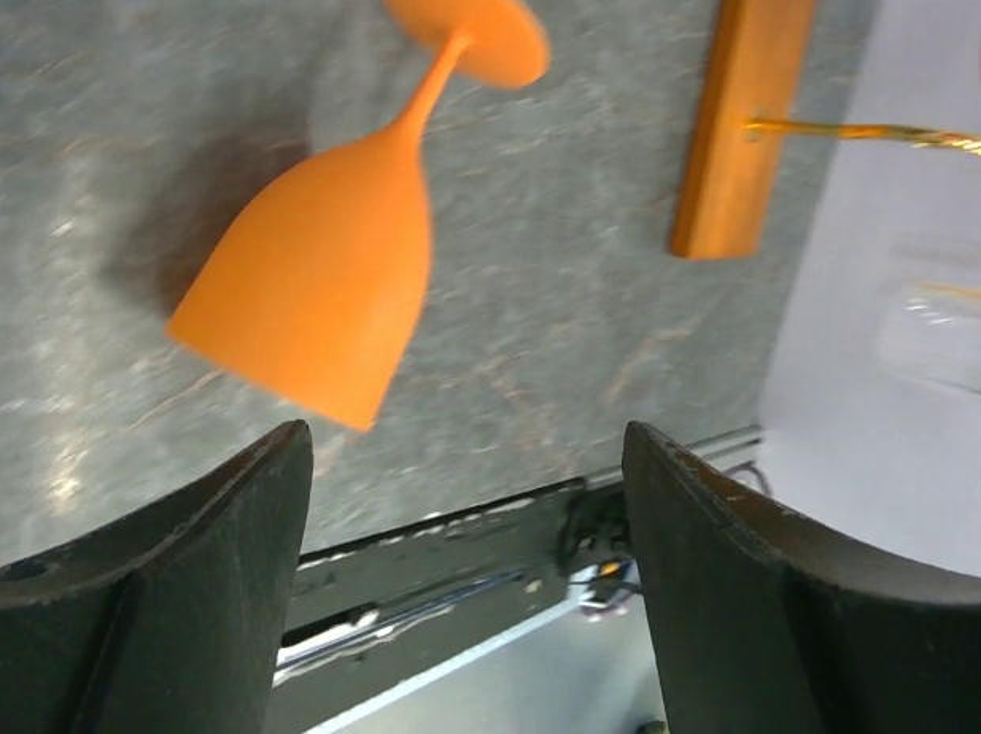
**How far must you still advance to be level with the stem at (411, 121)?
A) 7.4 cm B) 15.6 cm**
B

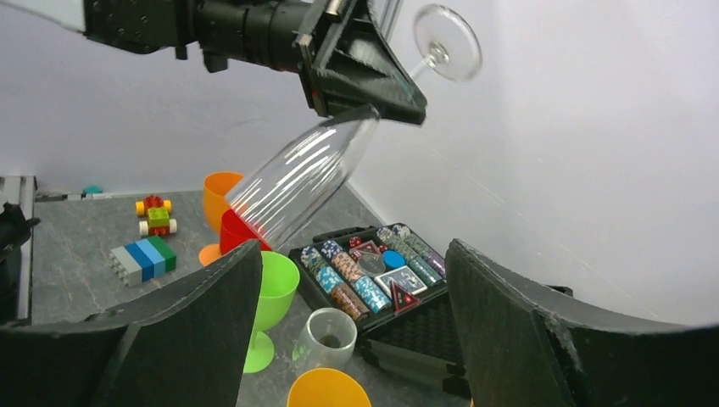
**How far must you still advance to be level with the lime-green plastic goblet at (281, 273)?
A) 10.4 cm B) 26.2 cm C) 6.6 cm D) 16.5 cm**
D

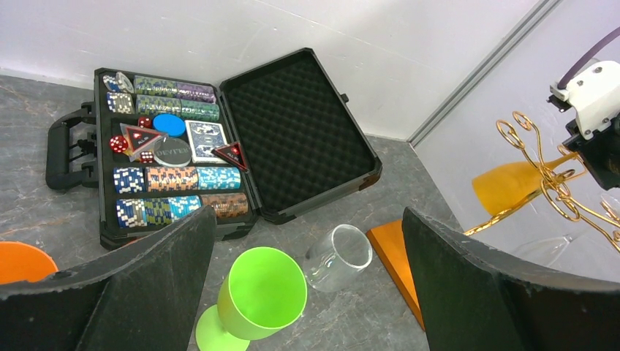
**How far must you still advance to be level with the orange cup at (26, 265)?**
2.1 cm

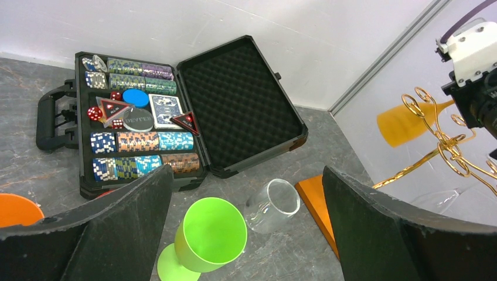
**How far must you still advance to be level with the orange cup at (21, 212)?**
2.1 cm

